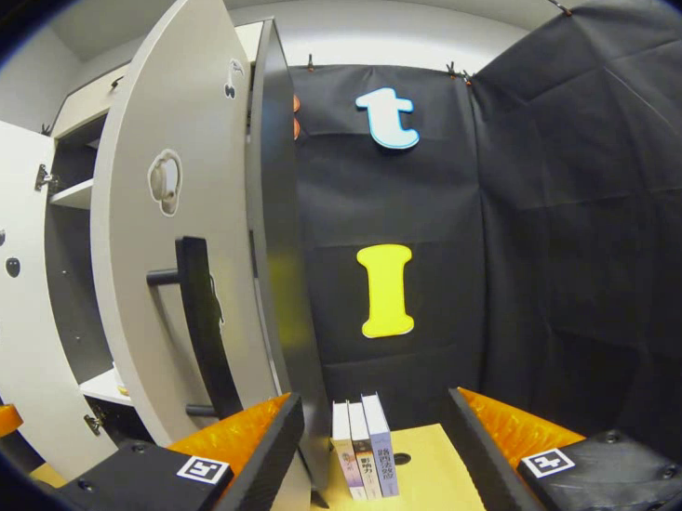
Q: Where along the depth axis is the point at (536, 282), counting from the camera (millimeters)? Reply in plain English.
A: About 674 millimeters from the camera.
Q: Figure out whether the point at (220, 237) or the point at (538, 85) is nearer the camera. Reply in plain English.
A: It's the point at (220, 237).
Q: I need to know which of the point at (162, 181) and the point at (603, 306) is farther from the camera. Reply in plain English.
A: The point at (603, 306), by depth.
